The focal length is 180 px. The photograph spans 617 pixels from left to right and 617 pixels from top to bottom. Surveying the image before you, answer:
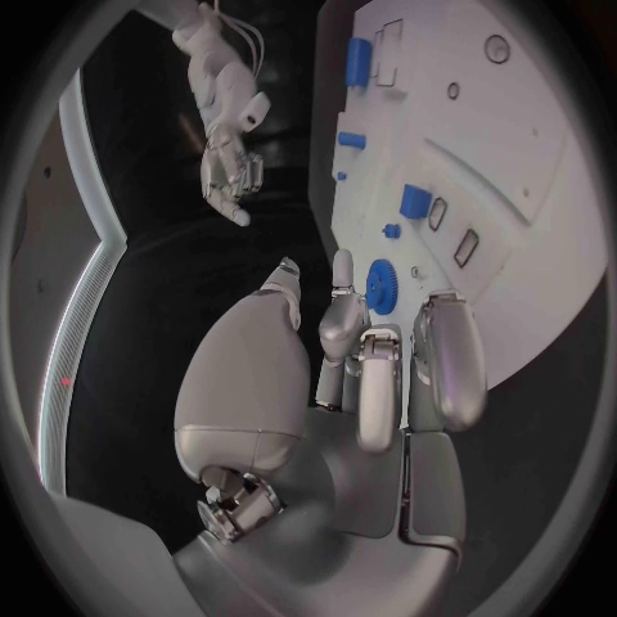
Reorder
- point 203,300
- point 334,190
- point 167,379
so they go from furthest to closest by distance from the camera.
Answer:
point 203,300 > point 167,379 > point 334,190

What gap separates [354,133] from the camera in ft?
0.730

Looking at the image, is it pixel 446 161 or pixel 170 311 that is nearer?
pixel 446 161

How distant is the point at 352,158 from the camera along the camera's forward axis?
0.243 meters

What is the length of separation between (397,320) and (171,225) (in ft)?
3.961

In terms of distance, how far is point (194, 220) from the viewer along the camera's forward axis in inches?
33.36

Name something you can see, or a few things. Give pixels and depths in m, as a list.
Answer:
- disc [382,282]: 0.208 m

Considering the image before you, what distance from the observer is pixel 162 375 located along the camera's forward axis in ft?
1.697

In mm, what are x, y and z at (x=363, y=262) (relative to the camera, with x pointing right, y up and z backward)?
(89, 63, -290)

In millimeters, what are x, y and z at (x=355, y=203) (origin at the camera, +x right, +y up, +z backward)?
(76, 145, -278)

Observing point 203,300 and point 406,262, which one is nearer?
point 406,262

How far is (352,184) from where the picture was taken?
26.4 cm

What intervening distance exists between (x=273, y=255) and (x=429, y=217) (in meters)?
0.738

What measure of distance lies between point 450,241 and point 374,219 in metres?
0.140

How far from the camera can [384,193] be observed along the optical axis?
19.6 centimetres

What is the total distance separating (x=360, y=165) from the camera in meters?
0.225

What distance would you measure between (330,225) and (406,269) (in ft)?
0.990

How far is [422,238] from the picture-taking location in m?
0.137
